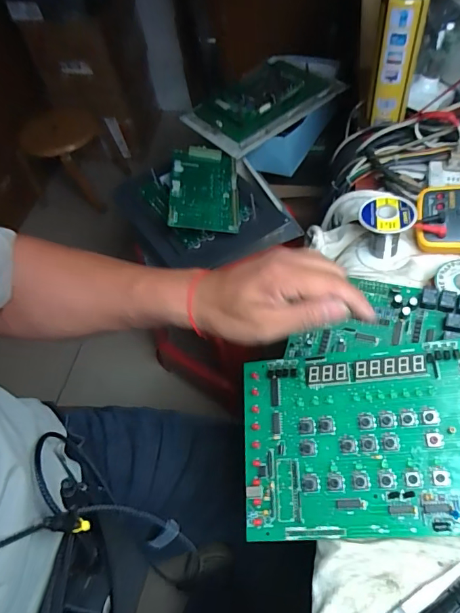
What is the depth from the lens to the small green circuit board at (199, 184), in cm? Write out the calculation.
Edges: (203, 146), (203, 231)
True size parallel to the image plane ≈ 15.4 cm
Size in the image = 231 - 146 = 85 px
Focal length ≈ 430 px
Distance = focal length × true size / size in the image = 430 × 15.4 / 85 = 77.9 cm
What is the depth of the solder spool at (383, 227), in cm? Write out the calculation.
Edges: (374, 197), (374, 269)
True size parallel to the image plane ≈ 8.6 cm
Size in the image = 269 - 197 = 72 px
Distance = focal length × true size / size in the image = 430 × 8.6 / 72 = 51.4 cm
